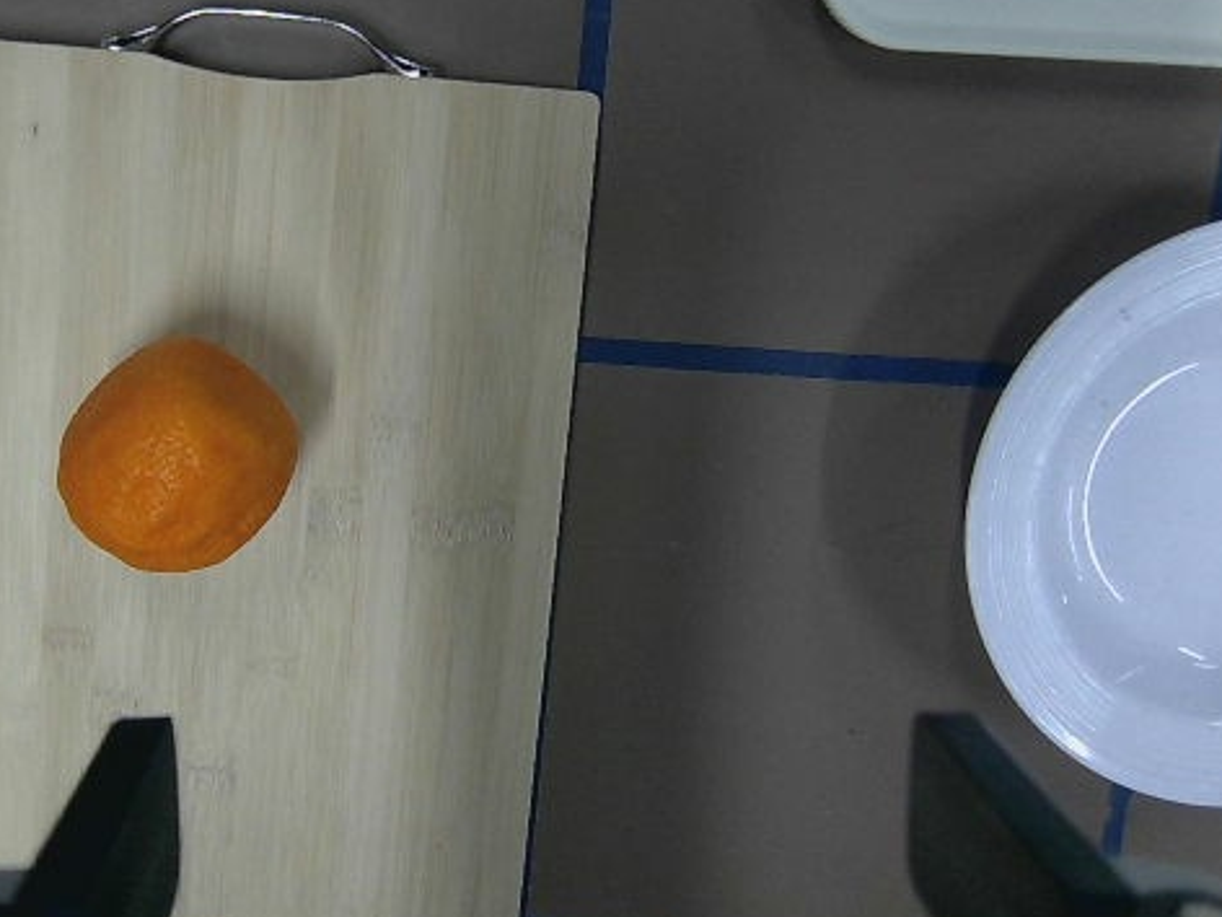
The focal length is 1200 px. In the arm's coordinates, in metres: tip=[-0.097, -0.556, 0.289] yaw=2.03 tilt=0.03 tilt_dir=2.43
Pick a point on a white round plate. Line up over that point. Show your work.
White round plate: pixel (1114, 501)
Where the gripper would land: (458, 393)
Error right in the image ≈ 0.249 m
Error up in the image ≈ -0.046 m
Image right, in the arm's axes = (cos(yaw), sin(yaw)) = (cos(2.03), sin(2.03)) = (-0.443, 0.896)
Image up, in the arm's axes = (-sin(yaw), cos(yaw)) = (-0.896, -0.443)
Move = error right * image right + error up * image up = 0.249 * (-0.443, 0.896) + (-0.046) * (-0.896, -0.443) = (-0.069, 0.243) m
Target = tip + move = (-0.097, -0.556) + (-0.069, 0.243) = (-0.166, -0.313) m
Distance to move = sqrt((-0.069)^2 + 0.243^2) = 0.253 m
Lined up before the move (within 0.02 m)? 0.253 >= 0.02, so no
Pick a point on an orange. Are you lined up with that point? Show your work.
Orange: pixel (182, 444)
Where the gripper would land: (458, 393)
Error right in the image ≈ -0.089 m
Error up in the image ≈ -0.002 m
Image right, in the arm's axes = (cos(yaw), sin(yaw)) = (cos(2.03), sin(2.03)) = (-0.443, 0.896)
Image up, in the arm's axes = (-sin(yaw), cos(yaw)) = (-0.896, -0.443)
Move = error right * image right + error up * image up = -0.089 * (-0.443, 0.896) + (-0.002) * (-0.896, -0.443) = (0.041, -0.079) m
Target = tip + move = (-0.097, -0.556) + (0.041, -0.079) = (-0.056, -0.635) m
Distance to move = sqrt(0.041^2 + (-0.079)^2) = 0.089 m
Lined up (within 0.02 m)? 0.089 >= 0.02, so no
